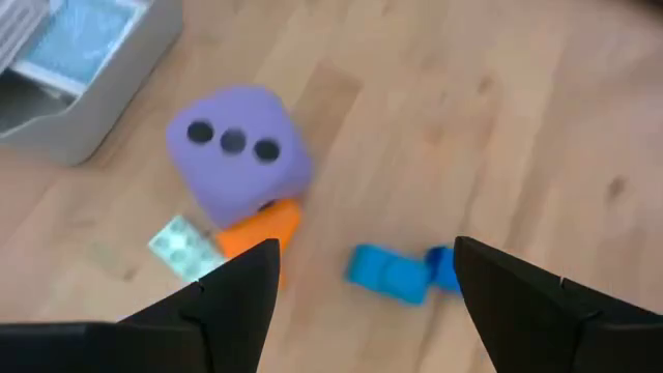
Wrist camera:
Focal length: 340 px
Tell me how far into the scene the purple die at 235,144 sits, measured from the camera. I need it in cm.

21.3 cm

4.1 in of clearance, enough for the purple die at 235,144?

Yes

